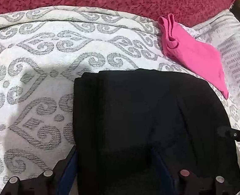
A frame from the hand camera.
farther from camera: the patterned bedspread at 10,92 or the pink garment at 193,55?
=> The pink garment
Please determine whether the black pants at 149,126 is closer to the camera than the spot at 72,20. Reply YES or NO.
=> YES
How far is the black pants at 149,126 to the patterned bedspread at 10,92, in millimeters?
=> Roughly 164 mm
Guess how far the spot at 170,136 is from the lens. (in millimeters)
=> Roughly 132 mm
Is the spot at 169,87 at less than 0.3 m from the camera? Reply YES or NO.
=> YES
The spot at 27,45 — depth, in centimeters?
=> Roughly 14.0 cm
